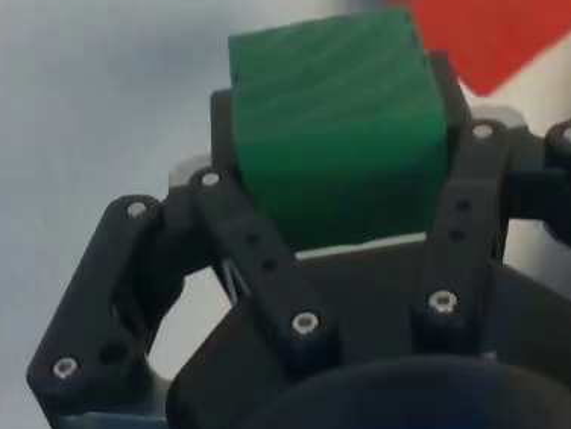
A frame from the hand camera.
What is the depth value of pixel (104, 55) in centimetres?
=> 33.7
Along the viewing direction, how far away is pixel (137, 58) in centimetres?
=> 33.9
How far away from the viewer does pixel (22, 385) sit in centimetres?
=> 43.6
